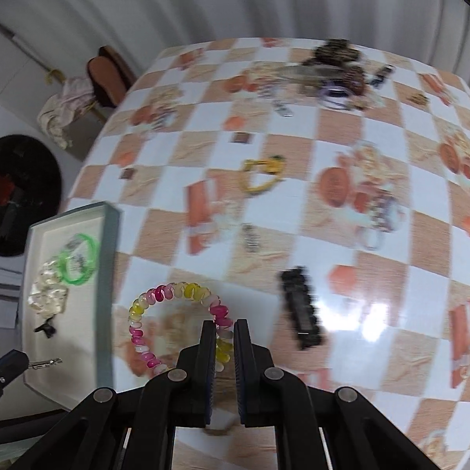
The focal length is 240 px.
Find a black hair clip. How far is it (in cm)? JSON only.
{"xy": [302, 310], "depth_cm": 21.8}
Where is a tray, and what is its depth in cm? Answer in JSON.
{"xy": [33, 353], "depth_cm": 31.6}
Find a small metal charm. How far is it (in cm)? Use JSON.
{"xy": [251, 237], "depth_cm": 25.5}
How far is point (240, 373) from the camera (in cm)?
8.0
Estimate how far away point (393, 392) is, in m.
0.18
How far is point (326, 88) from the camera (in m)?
0.25
